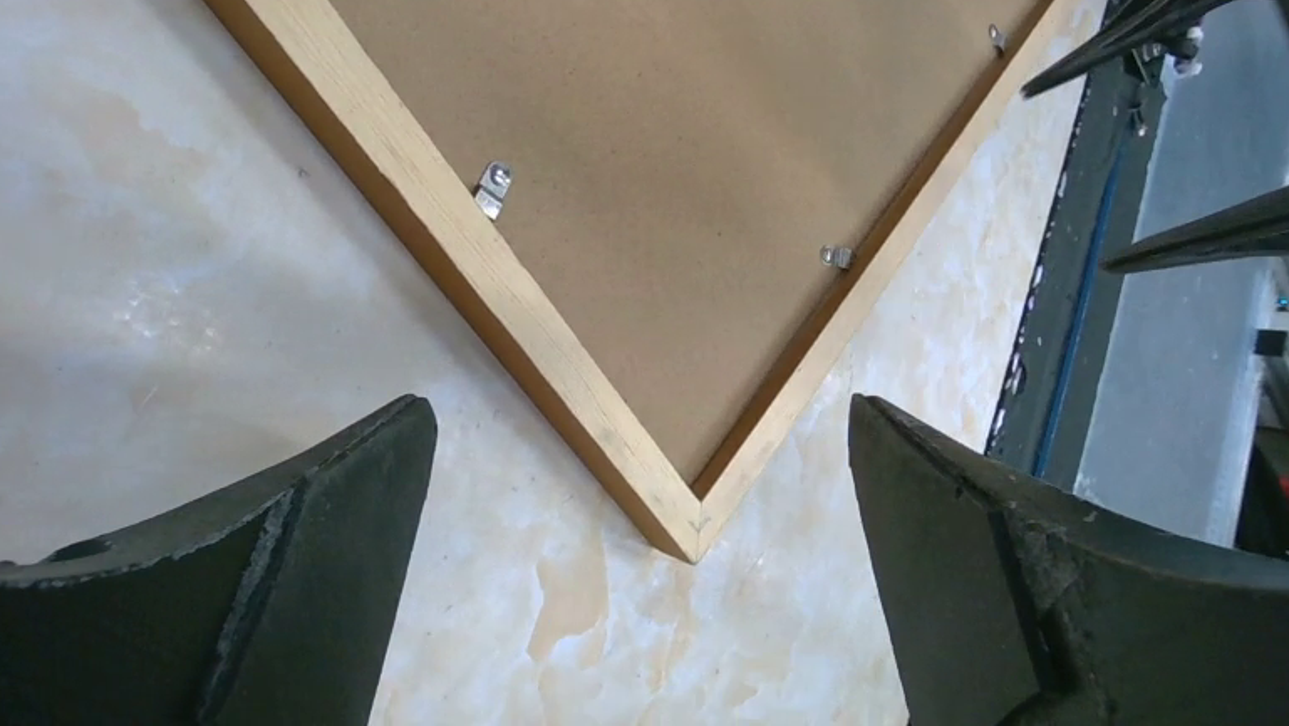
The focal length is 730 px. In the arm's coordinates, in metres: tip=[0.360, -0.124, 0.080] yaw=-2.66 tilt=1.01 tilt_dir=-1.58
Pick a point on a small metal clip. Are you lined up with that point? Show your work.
Small metal clip: at (493, 185)
Spot straight below the gripper: (494, 385)
Gap right in the picture ≈ -0.003 m
Gap up in the picture ≈ 0.056 m
Picture right, in the arm's axes = (cos(yaw), sin(yaw)) = (cos(-2.66), sin(-2.66)) = (-0.886, -0.463)
Picture up, in the arm's axes = (-sin(yaw), cos(yaw)) = (0.463, -0.886)
Move = gap right · picture right + gap up · picture up = -0.003 · (-0.886, -0.463) + 0.056 · (0.463, -0.886) = (0.029, -0.048) m
New position = tip + move = (0.360, -0.124) + (0.029, -0.048) = (0.389, -0.172) m
Length of the move = √(0.029² + (-0.048)²) = 0.056 m
Lined up (within 0.02 m)? 0.056 ≥ 0.02, so no
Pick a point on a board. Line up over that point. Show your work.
Board: at (735, 84)
Spot straight below the gripper: (494, 385)
Gap right in the picture ≈ 0.092 m
Gap up in the picture ≈ 0.101 m
Picture right, in the arm's axes = (cos(yaw), sin(yaw)) = (cos(-2.66), sin(-2.66)) = (-0.886, -0.463)
Picture up, in the arm's axes = (-sin(yaw), cos(yaw)) = (0.463, -0.886)
Move = gap right · picture right + gap up · picture up = 0.092 · (-0.886, -0.463) + 0.101 · (0.463, -0.886) = (-0.035, -0.132) m
New position = tip + move = (0.360, -0.124) + (-0.035, -0.132) = (0.325, -0.256) m
Length of the move = √((-0.035)² + (-0.132)²) = 0.137 m
Lined up to begin with (within 0.02 m)? 0.137 ≥ 0.02, so no
